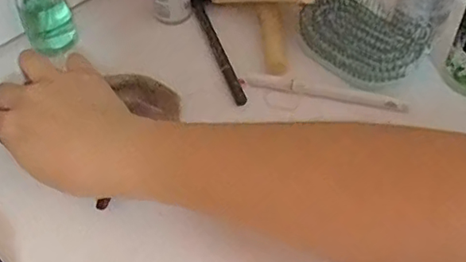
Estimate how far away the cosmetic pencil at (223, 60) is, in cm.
46.2
